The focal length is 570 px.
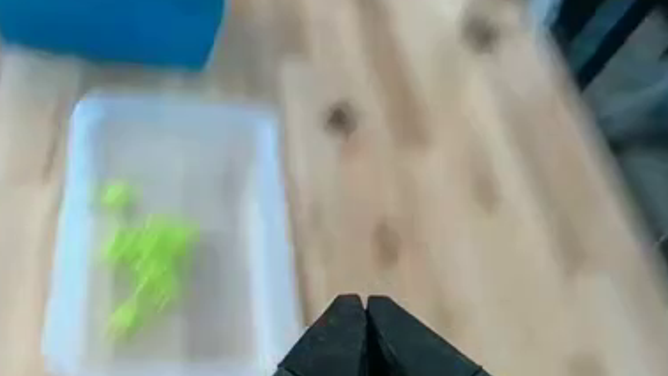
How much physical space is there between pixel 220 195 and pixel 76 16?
0.174m

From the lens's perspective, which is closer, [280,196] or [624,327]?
[280,196]

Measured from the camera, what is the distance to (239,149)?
0.419 meters

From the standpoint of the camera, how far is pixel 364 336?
84 millimetres

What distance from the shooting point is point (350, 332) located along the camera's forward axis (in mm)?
84

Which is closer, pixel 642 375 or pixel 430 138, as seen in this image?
pixel 642 375

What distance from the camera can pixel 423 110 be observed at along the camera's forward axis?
1.780 ft

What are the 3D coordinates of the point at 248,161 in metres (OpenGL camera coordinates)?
(-0.064, 0.019, -0.428)

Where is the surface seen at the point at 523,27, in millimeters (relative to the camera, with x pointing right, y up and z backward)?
(217, 184, -676)

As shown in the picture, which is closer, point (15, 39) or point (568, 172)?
point (15, 39)

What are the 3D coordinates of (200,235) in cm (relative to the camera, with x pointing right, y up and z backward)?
(-9.4, -3.4, -39.7)

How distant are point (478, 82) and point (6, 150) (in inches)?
16.91

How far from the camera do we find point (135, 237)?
375 millimetres

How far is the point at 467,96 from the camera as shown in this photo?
573 millimetres

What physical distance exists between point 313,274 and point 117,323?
0.443 ft

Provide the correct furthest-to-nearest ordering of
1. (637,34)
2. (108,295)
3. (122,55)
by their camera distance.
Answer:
(637,34)
(122,55)
(108,295)

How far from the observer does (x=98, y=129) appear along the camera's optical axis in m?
0.378

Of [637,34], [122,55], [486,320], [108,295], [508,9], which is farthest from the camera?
[637,34]

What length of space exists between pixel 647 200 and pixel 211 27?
425mm

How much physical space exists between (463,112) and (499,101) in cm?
4.9

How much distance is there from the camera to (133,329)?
34.3cm

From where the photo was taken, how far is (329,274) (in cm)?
40.6

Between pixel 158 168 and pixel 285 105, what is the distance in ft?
0.424
